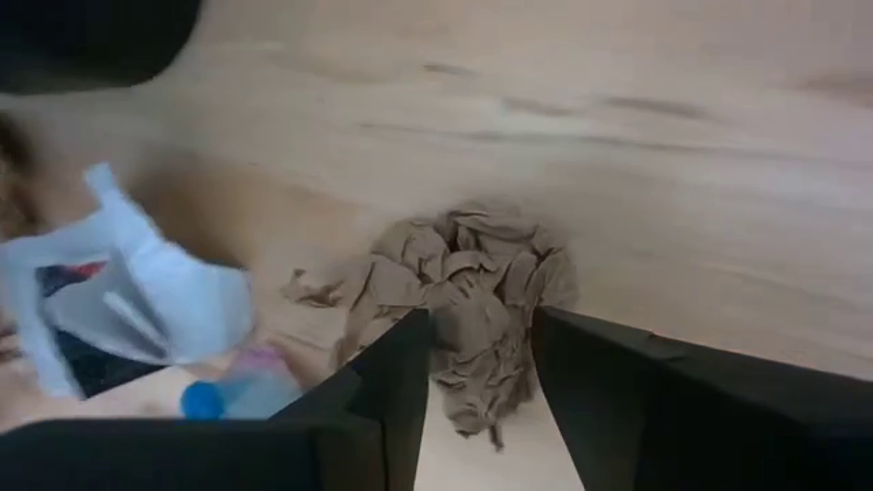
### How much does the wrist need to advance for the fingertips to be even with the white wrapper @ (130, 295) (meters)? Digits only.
0.032

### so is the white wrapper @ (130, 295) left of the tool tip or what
Yes.

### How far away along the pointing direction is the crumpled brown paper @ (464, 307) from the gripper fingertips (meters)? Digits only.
0.006

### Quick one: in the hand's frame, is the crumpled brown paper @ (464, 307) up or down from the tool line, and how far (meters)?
up by 0.001

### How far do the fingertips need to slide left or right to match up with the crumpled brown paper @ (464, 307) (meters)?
left by 0.004

